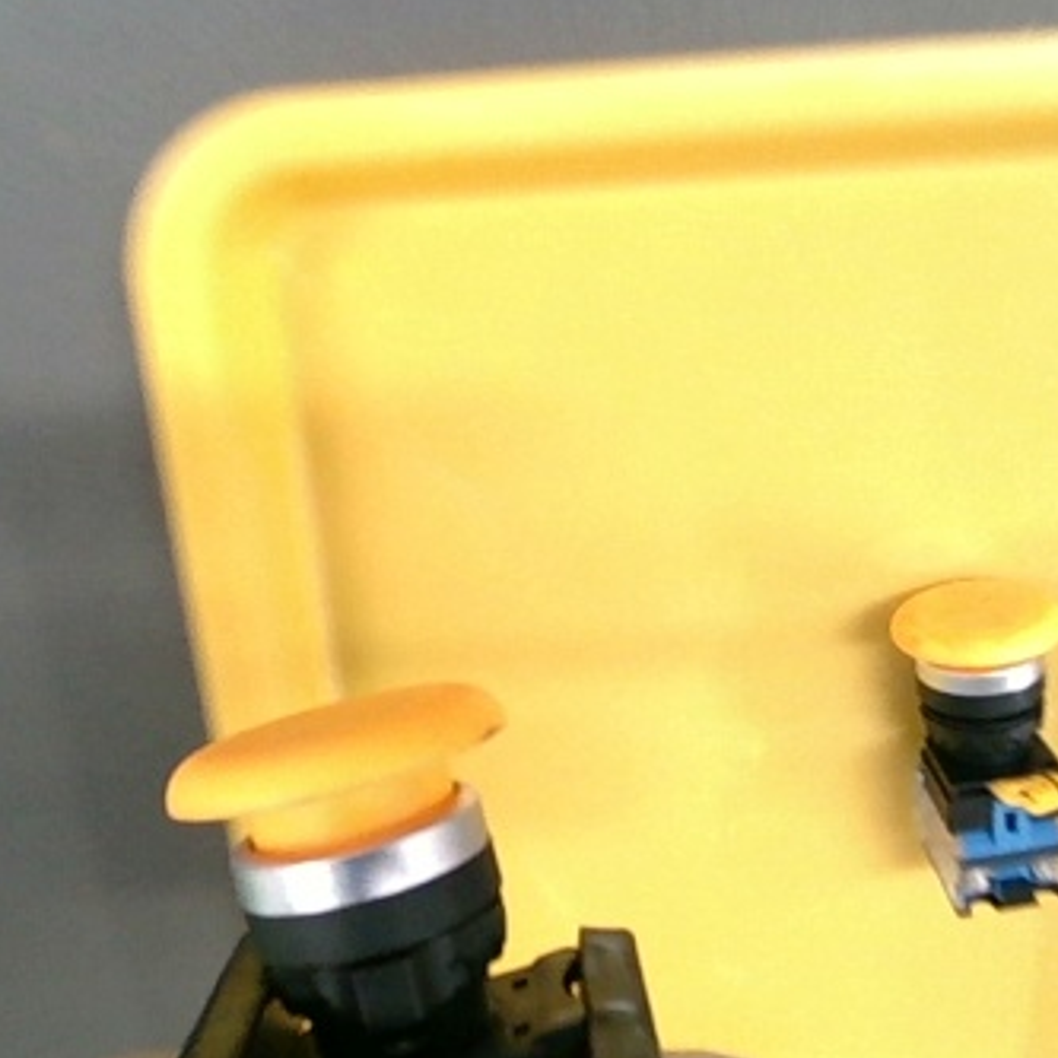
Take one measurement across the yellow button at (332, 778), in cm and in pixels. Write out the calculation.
Real size ≈ 3.7 cm
Edges: (175, 818), (481, 742)
Size in the image = sqrt((481 - 175)^2 + (818 - 742)^2) = 315 px
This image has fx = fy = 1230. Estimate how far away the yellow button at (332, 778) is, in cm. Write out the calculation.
Depth = focal length * real size / size in the image = 1230 * 3.7 / 315 = 14.4 cm
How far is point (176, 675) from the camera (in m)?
0.33
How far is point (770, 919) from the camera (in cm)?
34.6
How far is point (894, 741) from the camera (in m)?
0.32
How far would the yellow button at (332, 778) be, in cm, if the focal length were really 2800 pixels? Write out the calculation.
Depth = focal length * real size / size in the image = 2800 * 3.7 / 315 = 32.9 cm
